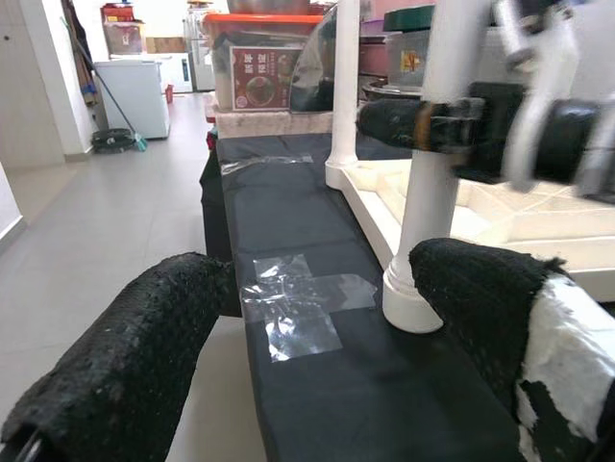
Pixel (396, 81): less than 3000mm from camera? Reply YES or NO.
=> YES
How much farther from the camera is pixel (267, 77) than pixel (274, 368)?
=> Close to 921mm.
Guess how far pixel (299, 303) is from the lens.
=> It's roughly 350mm from the lens.
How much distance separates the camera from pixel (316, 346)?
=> Its depth is about 299mm.
